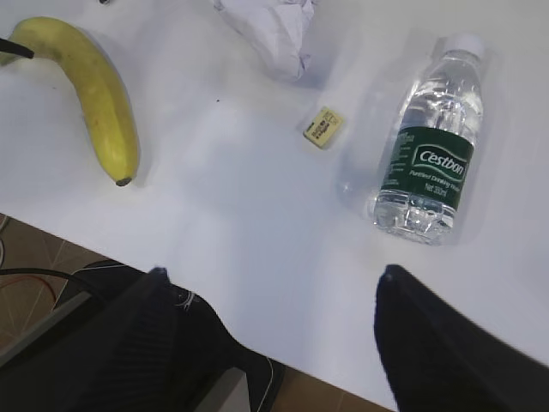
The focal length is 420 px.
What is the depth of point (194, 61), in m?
0.407
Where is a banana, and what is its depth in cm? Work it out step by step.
Pixel: (54, 40)
Edge pixels: (35, 17), (138, 159)
Apparent size = √((138 − 35)² + (159 − 17)²) = 175 px
Real size ≈ 16.4 cm
Depth = focal length × real size ÷ apparent size = 420 × 16.4 ÷ 175 = 39.4 cm
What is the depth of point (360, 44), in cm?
39.9
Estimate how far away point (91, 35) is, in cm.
42.0
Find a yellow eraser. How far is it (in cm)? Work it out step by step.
Pixel: (327, 124)
Edge pixels: (312, 142), (334, 112)
Apparent size = √((334 − 312)² + (142 − 112)²) = 37 px
Real size ≈ 3.3 cm
Depth = focal length × real size ÷ apparent size = 420 × 3.3 ÷ 37 = 37.5 cm
